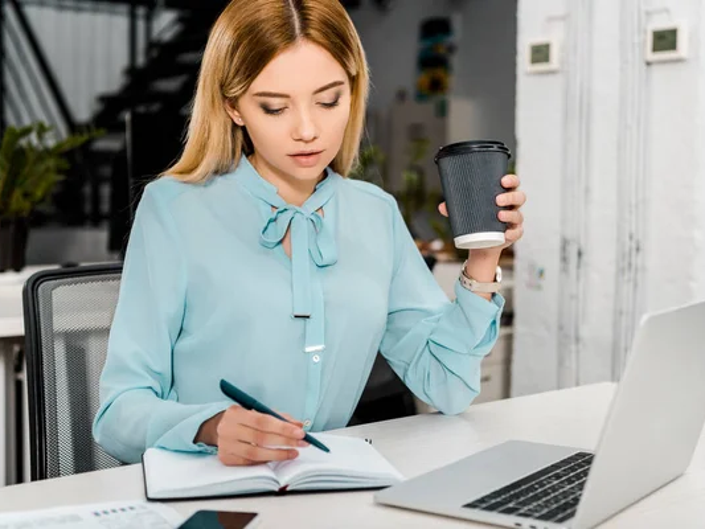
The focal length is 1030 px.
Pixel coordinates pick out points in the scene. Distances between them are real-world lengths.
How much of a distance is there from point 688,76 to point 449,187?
1.74 meters

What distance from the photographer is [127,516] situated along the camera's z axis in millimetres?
1010

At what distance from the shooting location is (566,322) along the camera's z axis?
3084mm

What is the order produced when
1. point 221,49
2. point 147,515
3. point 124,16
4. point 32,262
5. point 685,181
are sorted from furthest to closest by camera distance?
1. point 124,16
2. point 32,262
3. point 685,181
4. point 221,49
5. point 147,515

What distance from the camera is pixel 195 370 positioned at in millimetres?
1403

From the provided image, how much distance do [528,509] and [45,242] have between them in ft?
21.4

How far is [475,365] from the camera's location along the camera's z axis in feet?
4.81

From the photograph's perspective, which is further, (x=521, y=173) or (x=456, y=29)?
(x=456, y=29)

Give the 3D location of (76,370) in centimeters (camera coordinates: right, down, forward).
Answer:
(-40, 15, 150)

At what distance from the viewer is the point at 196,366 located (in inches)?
55.2

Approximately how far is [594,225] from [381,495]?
207 centimetres

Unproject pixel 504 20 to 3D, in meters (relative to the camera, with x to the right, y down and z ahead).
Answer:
(0.92, -1.48, 6.25)

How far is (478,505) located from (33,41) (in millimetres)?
7229

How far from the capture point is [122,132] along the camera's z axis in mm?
7461

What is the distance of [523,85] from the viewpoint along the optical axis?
321 cm

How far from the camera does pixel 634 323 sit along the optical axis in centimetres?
291

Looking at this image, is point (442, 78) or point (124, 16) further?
point (124, 16)

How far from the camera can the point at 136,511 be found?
1.03 meters

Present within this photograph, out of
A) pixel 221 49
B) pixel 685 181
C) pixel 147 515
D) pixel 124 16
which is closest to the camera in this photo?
pixel 147 515

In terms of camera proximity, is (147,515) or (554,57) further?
(554,57)

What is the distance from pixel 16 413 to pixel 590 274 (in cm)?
164

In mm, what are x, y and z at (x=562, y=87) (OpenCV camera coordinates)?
(628, -527, 3066)

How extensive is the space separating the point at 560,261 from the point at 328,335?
1.78 metres
